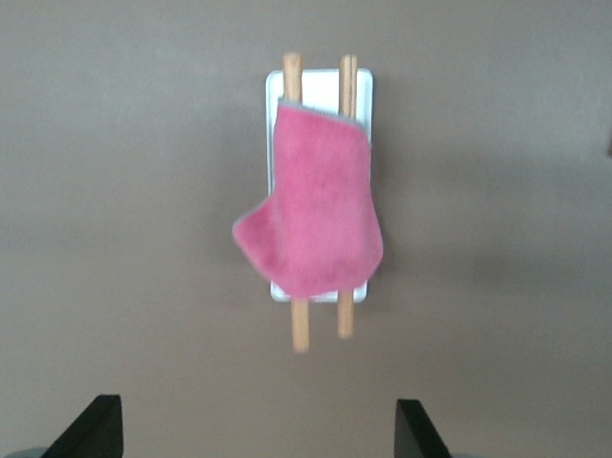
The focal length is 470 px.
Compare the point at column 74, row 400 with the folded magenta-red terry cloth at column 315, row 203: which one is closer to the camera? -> the folded magenta-red terry cloth at column 315, row 203
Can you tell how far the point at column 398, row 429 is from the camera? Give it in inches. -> 5.8 inches
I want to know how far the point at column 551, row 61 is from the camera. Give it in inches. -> 18.3 inches
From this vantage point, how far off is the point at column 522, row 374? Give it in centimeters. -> 53.4 centimeters
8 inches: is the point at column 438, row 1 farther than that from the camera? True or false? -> true
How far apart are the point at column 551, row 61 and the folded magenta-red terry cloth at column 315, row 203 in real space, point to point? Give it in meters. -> 0.285 meters
